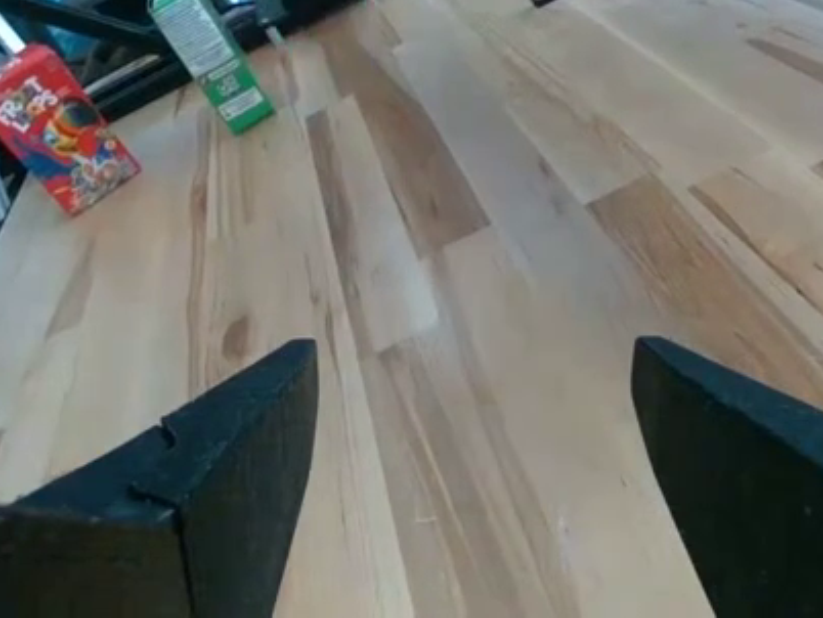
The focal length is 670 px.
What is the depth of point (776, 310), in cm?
25.2
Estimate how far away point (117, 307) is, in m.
0.44
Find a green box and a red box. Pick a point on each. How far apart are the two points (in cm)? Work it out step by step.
Green box: at (187, 17), depth ≈ 50.4 cm
Red box: at (27, 97), depth ≈ 52.4 cm
Gap across the image ≈ 14.6 cm
Depth gap = 52.4 - 50.4 = 2.0 cm
Distance = sqrt(gap across the image^2 + depth gap^2) = sqrt(14.6^2 + 2.0^2) = 14.7 cm
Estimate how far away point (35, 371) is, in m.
0.42
